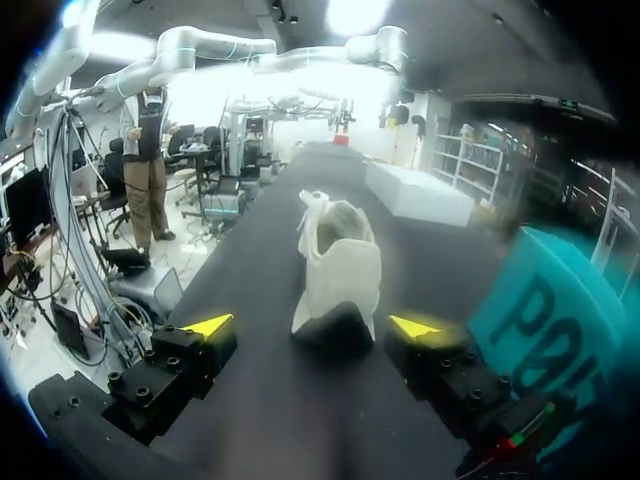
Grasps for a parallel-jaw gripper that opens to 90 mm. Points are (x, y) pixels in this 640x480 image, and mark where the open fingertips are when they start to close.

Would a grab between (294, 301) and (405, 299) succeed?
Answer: No

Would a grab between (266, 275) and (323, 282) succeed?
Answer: No

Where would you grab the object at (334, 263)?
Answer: [[297, 233], [380, 239]]

